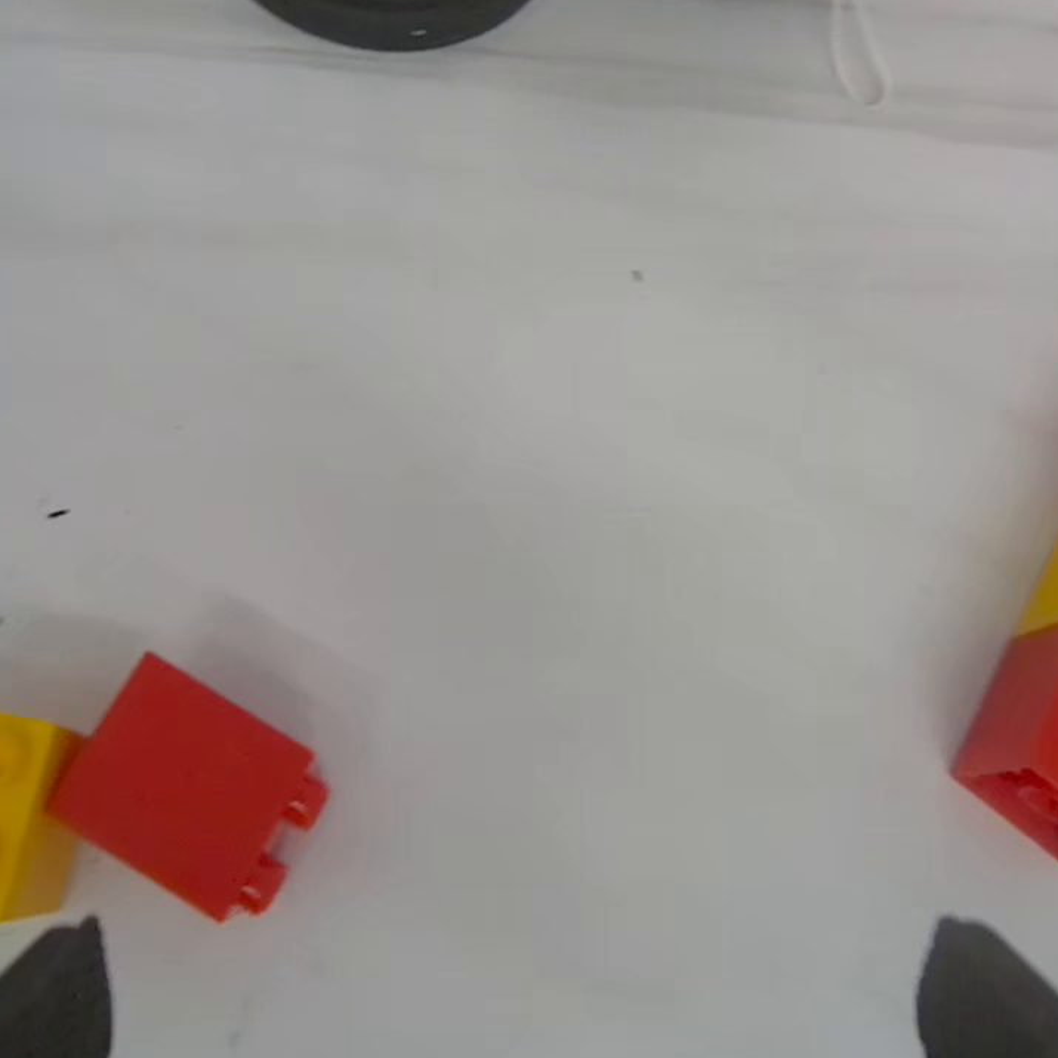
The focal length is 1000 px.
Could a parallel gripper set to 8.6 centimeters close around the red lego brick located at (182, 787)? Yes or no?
Yes.
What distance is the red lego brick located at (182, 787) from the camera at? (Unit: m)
0.185 meters.
